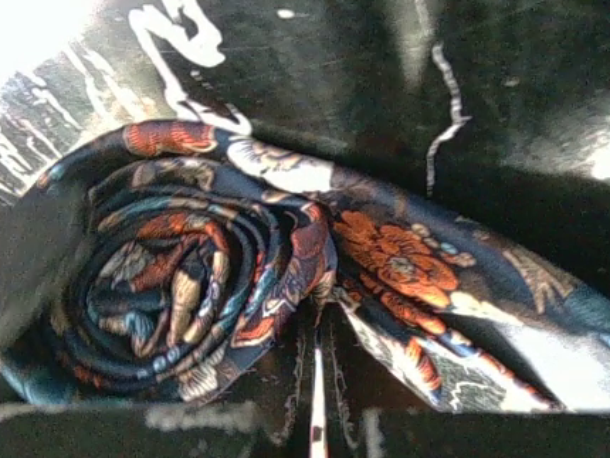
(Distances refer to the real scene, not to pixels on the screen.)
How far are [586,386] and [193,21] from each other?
10.7cm

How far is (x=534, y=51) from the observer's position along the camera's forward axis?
2.43 inches

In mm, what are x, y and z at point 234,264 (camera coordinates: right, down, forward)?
(-16, 8, 126)

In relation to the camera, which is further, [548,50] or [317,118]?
[317,118]

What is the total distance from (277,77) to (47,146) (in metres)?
0.171

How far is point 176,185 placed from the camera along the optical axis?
0.132 metres

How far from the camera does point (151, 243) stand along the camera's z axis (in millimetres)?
133

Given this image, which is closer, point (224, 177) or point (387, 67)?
point (387, 67)

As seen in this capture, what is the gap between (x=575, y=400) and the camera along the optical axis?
0.127m

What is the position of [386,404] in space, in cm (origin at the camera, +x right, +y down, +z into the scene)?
(1.2, 2.6, 8.0)

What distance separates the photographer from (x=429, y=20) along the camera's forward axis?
6.6 centimetres

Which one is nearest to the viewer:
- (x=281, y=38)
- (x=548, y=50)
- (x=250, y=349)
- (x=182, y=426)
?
(x=182, y=426)

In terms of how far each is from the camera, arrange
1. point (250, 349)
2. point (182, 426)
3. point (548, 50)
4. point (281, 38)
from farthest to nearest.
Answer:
1. point (250, 349)
2. point (281, 38)
3. point (548, 50)
4. point (182, 426)

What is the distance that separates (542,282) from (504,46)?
0.042m

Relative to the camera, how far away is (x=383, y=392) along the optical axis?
0.280 ft

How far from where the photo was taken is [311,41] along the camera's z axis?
0.268 ft

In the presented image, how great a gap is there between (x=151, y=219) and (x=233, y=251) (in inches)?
0.87

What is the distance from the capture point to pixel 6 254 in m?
0.109

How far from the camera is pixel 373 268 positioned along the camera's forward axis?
12.4cm

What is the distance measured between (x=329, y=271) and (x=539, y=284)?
47mm

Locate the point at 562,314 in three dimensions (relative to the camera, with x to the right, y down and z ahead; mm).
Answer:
(42, 14, 88)

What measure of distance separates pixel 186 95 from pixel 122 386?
0.221 feet
